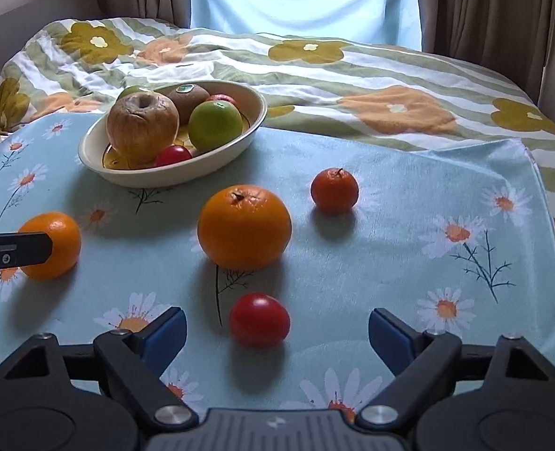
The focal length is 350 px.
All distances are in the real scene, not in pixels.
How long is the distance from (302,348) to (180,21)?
1.844m

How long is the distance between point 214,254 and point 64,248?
115 mm

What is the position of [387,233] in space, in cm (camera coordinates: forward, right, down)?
(25.5, 8.3, 0.6)

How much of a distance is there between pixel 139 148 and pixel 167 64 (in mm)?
1024

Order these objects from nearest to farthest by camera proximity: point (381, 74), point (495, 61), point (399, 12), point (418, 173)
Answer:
point (418, 173) < point (381, 74) < point (495, 61) < point (399, 12)

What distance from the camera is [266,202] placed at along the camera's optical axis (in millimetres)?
217

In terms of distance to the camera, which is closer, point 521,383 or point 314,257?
point 521,383

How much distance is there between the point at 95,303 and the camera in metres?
0.222

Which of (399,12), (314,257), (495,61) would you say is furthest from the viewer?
(399,12)

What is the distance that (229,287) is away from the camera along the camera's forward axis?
228 millimetres

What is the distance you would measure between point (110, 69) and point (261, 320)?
1.268 metres

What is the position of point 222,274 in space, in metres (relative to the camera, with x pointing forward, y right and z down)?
(0.237, -0.037, 0.033)

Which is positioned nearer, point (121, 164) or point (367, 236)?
point (367, 236)

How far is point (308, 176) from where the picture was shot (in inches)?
12.17

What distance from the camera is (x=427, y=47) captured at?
1258mm

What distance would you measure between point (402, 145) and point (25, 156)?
0.663 meters

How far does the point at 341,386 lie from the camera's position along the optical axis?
0.573 feet

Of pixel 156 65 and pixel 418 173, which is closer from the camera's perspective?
pixel 418 173

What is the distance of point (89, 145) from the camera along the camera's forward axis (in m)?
0.330

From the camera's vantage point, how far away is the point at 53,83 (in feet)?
3.292

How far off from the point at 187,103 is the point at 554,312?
1.293ft

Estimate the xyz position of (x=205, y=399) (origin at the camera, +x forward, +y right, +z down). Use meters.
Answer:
(0.173, -0.039, 0.095)

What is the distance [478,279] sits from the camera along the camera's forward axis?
0.218 metres
